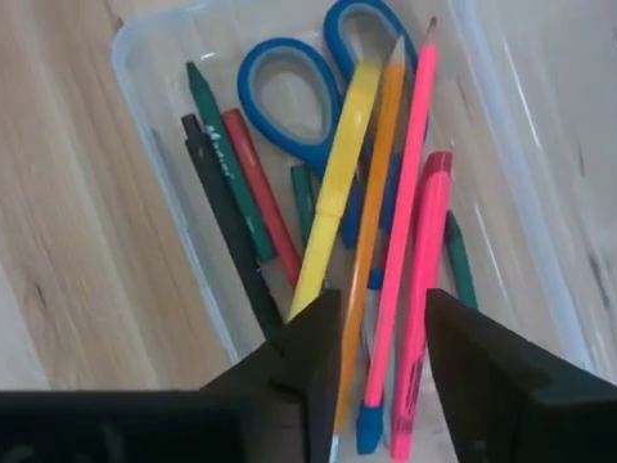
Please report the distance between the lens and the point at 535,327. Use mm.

193mm.

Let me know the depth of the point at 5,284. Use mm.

191mm.

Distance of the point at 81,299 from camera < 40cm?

Yes.

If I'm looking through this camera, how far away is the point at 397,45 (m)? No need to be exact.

0.17m.

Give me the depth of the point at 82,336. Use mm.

193mm.

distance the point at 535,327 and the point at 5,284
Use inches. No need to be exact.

10in.

